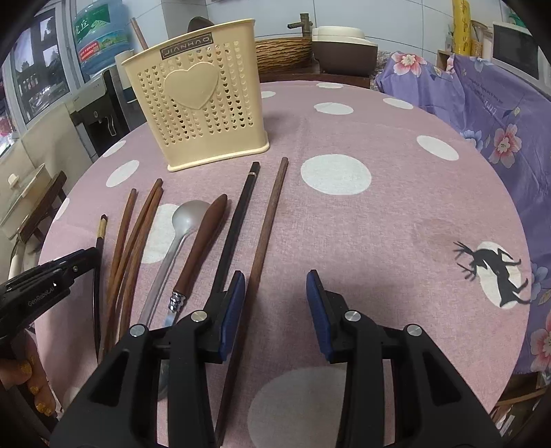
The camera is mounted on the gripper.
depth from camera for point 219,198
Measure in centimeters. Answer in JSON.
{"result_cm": 17.6}
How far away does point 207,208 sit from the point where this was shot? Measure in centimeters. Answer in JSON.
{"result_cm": 18.2}
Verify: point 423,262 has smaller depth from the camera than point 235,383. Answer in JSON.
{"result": false}
